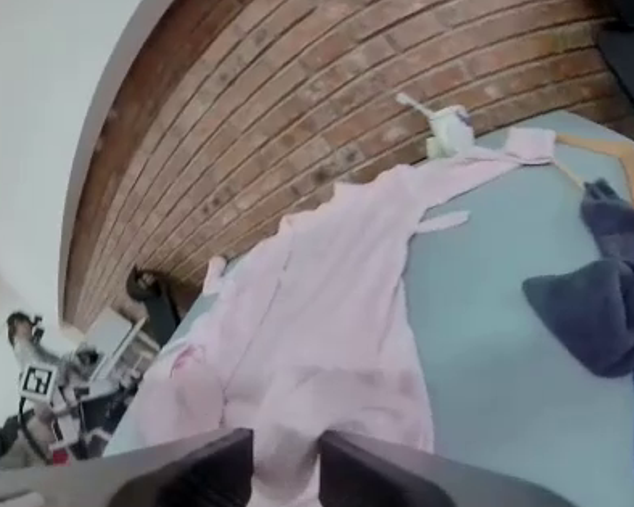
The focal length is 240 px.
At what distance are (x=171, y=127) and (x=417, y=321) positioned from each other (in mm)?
807

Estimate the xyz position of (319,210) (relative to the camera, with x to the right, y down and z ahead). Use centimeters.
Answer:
(0.8, -12.2, 69.5)

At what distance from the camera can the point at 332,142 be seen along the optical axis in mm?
614

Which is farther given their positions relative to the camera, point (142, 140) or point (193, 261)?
point (193, 261)

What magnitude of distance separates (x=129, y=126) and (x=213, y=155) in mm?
326

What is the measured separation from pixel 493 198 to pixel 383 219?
0.171 meters

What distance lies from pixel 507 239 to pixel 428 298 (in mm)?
124

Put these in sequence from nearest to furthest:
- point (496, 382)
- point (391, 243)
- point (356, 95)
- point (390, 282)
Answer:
point (496, 382)
point (390, 282)
point (391, 243)
point (356, 95)

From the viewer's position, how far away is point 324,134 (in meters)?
0.606

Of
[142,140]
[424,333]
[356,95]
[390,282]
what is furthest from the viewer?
[142,140]

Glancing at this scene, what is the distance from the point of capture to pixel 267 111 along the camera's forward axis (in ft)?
1.948

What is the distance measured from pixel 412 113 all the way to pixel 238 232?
62.7 cm

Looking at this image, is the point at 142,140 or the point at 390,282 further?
the point at 142,140

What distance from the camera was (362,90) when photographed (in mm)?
532

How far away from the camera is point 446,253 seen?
30.1 cm

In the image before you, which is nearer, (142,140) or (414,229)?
(414,229)

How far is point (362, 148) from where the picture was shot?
23.99 inches

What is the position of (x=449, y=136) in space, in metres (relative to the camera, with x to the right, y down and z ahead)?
(0.264, -0.242, 0.460)

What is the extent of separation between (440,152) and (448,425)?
571 mm

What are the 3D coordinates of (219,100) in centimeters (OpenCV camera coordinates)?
(-24.1, -41.6, 58.8)

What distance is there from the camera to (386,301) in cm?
28.4

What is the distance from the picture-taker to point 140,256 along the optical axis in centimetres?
103.1

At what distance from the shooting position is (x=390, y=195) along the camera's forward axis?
1.585 feet
